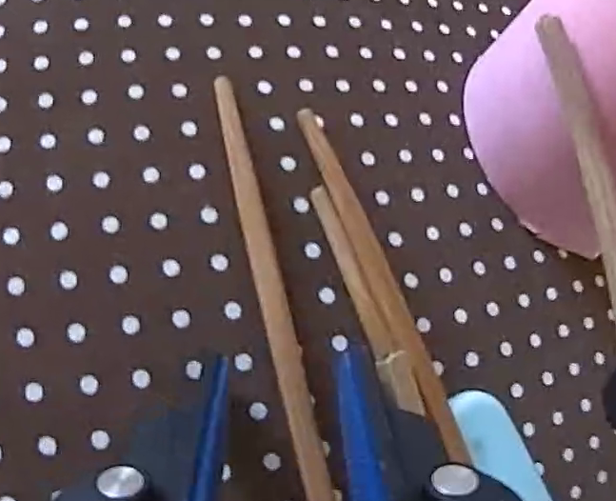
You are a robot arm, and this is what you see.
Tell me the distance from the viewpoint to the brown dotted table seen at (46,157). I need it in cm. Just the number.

13.4

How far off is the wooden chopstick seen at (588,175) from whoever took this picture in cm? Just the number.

13.3

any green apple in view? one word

No

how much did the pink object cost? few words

Can't tell from the photo.

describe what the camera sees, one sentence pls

Several wooden sticks that look like chopsticks lie on a brown surface with white dots, with a pink object at the upper right, a light blue one at the bottom and blue-tipped gripper jaws in front.

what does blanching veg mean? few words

Brief boil, then ice-water dip.

